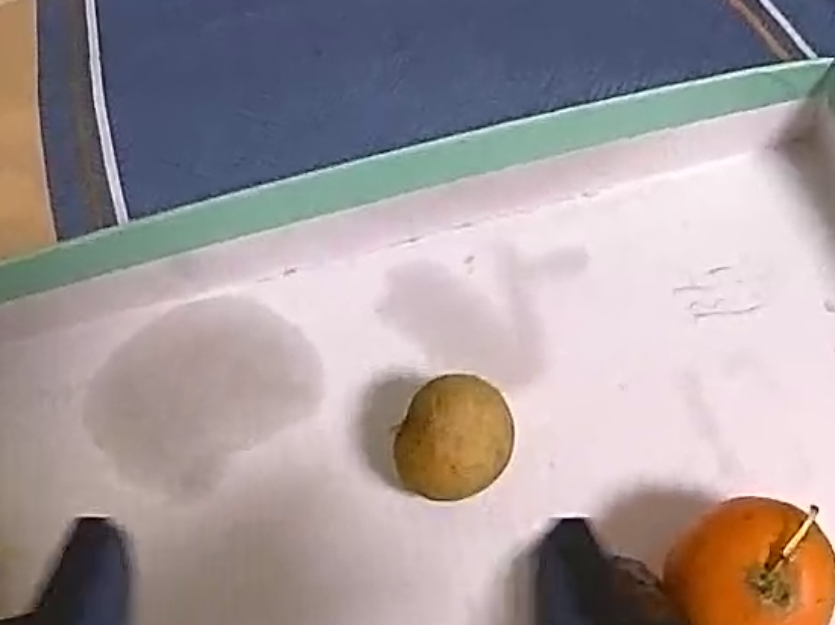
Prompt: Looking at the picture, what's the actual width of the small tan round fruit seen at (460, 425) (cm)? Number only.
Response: 2.5

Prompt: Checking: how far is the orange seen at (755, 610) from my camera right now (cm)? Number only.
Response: 15.0

